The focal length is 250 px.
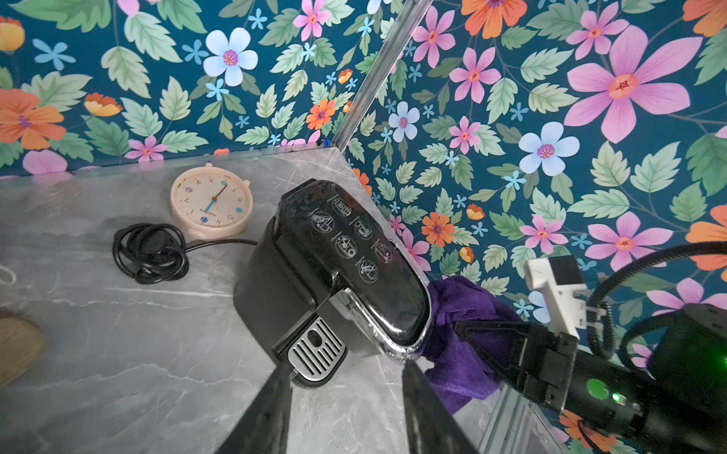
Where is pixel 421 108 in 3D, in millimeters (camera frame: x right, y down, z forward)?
(134, -260, 603)

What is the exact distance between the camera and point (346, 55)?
54.5 cm

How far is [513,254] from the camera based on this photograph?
573mm

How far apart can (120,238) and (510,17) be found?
2.250ft

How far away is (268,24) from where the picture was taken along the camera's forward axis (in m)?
0.40

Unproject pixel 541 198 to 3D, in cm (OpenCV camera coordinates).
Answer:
(34.3, -5.2, 50.9)

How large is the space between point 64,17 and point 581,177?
744 millimetres

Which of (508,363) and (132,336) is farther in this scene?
(132,336)

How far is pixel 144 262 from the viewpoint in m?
0.33

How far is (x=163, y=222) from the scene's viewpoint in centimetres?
39.3

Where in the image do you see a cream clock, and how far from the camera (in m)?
(213, 206), 0.420 m

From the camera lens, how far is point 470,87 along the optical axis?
0.53 metres

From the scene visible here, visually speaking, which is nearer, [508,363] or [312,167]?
[508,363]

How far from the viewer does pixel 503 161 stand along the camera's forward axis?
52.9 centimetres

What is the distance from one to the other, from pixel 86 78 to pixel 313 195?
338mm

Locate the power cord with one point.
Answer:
(149, 251)

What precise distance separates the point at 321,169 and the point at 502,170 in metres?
0.41

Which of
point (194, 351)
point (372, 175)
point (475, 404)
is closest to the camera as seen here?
point (194, 351)

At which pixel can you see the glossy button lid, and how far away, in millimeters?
(354,251), 250 millimeters

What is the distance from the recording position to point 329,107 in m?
0.64
